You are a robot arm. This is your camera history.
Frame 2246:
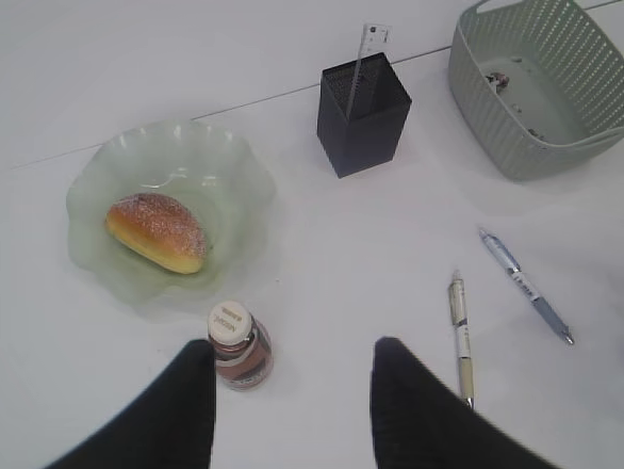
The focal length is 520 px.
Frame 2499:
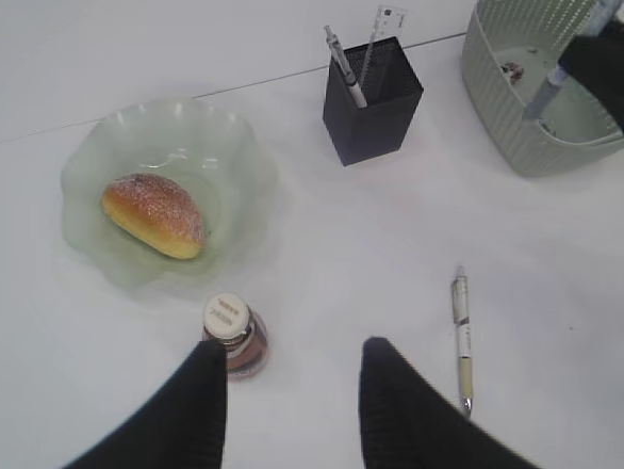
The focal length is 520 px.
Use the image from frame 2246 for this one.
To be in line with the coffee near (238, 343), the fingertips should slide 38 mm left.
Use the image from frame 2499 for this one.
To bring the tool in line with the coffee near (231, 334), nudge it left.
